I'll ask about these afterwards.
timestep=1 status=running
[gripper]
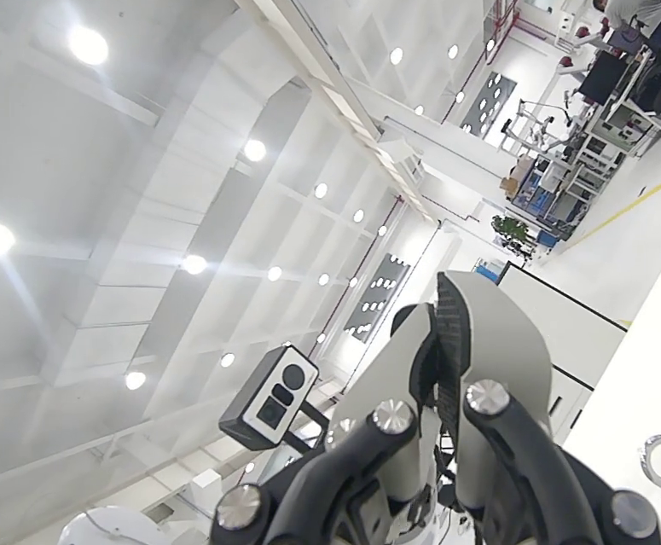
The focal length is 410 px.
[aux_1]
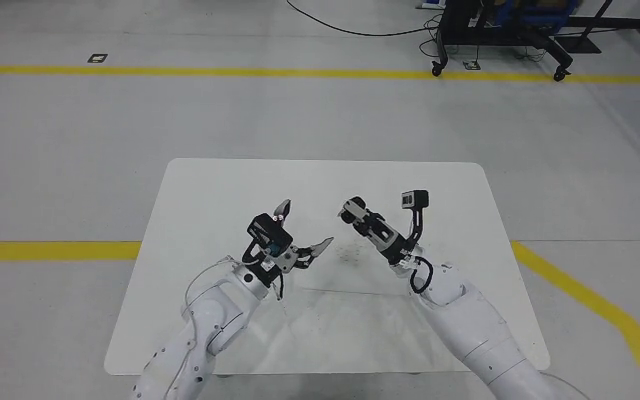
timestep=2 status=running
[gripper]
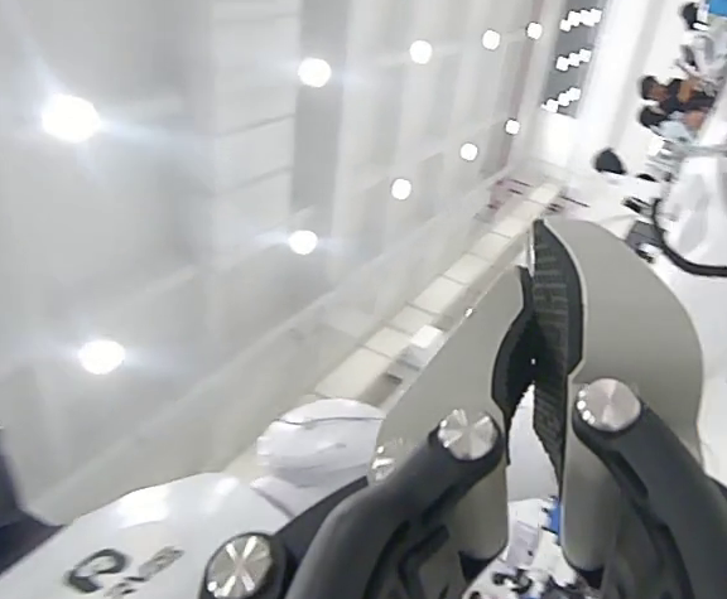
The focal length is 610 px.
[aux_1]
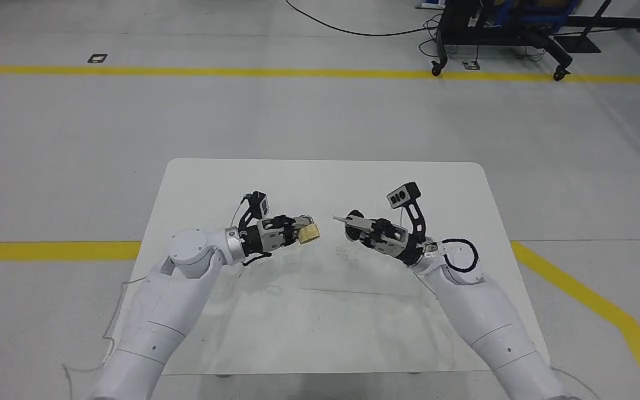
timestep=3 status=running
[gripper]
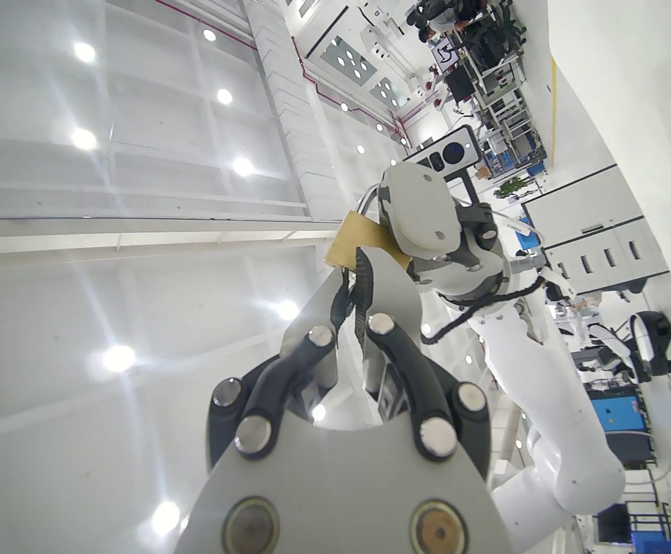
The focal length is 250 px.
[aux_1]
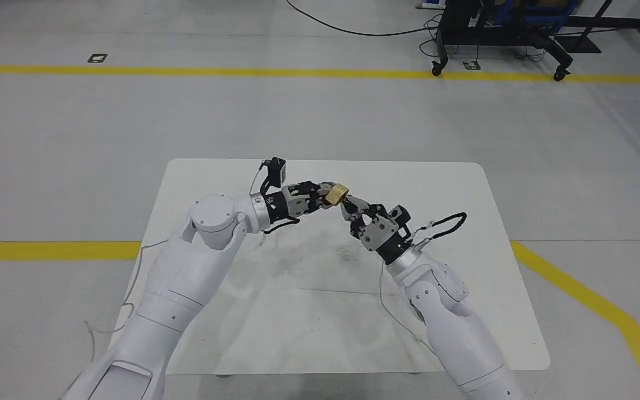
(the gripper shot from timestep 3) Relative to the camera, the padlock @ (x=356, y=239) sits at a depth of 0.5 feet.
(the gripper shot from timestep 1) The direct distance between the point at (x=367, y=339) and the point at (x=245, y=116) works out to 12.4 feet.
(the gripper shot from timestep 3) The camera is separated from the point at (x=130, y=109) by 11.8 feet.
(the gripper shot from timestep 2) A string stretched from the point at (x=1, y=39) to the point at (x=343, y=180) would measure 8.6 feet.
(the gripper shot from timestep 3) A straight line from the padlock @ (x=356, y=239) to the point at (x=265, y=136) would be 18.4 feet long.
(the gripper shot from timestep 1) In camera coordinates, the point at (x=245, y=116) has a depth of 13.3 feet.
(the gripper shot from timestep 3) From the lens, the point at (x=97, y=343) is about 9.2 feet away.
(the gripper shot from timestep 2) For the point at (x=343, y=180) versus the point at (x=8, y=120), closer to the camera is the point at (x=8, y=120).
